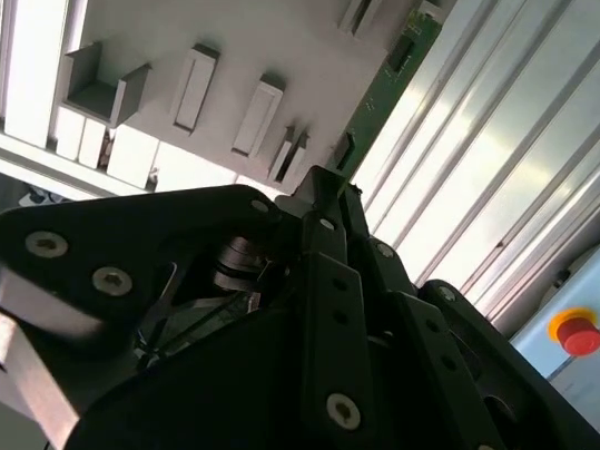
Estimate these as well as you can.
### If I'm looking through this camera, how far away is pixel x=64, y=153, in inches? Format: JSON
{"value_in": 13.3}

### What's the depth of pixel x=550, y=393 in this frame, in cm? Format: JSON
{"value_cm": 9.6}

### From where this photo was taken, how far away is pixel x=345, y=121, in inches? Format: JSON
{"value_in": 12.1}

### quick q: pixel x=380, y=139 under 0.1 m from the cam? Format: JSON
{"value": false}

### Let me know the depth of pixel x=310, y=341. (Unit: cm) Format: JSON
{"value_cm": 7.3}

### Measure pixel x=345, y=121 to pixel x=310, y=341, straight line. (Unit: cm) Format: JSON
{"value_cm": 25.3}

